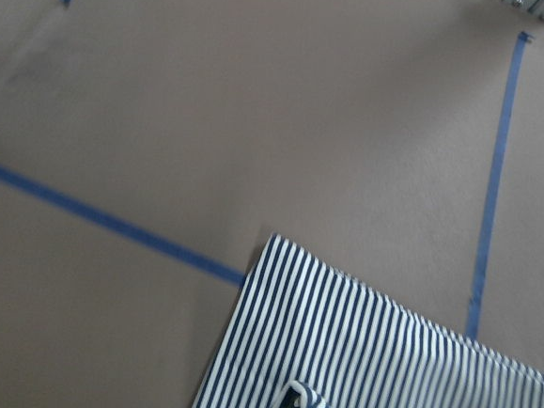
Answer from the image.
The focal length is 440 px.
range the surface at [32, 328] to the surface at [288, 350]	16.6 centimeters.
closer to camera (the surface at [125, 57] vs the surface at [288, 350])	The surface at [288, 350].
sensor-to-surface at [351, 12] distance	41.9 centimeters.
